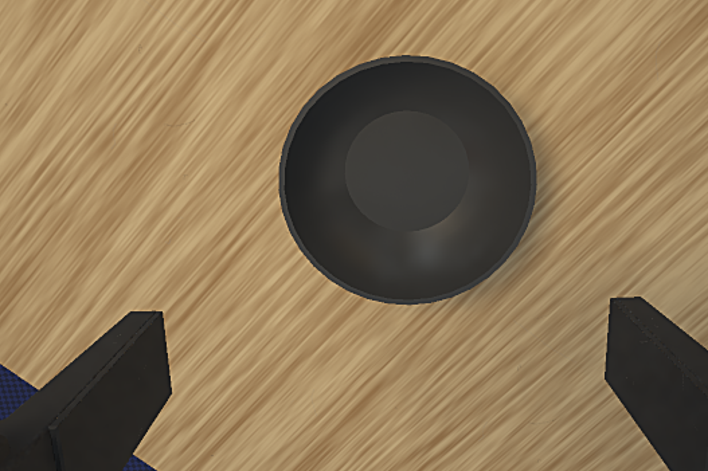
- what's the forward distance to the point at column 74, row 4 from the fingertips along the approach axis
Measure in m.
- About 0.182 m along the axis.
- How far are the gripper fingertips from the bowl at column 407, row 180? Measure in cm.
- 17.7 cm away.
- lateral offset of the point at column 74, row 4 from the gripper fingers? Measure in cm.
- 16.2 cm left or so.
